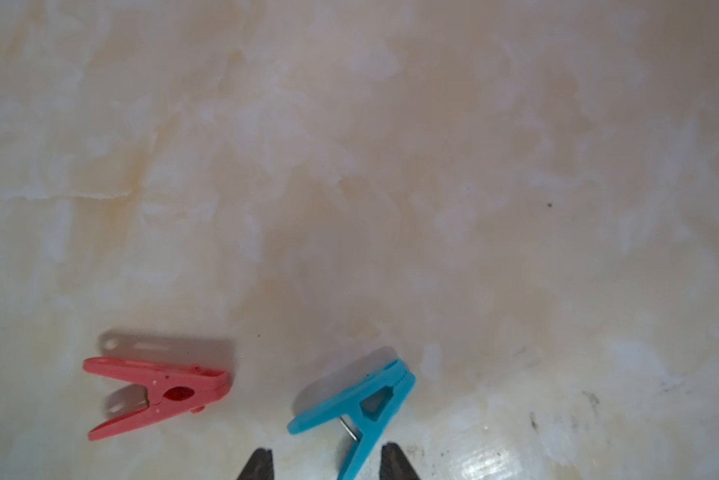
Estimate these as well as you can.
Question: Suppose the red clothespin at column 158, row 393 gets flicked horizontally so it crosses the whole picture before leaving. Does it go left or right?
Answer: Right.

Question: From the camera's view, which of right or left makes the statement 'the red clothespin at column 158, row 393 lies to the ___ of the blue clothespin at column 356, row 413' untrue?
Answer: Right.

